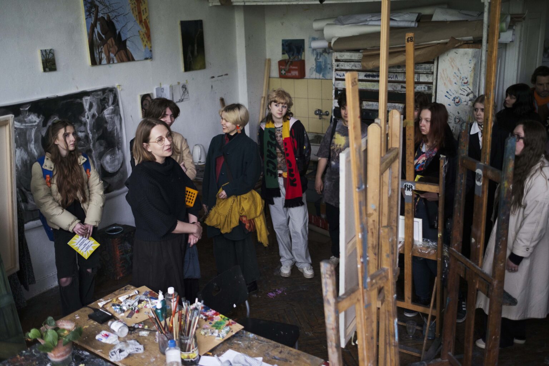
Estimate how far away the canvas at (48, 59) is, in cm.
456.3
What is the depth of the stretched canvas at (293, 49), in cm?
549.1
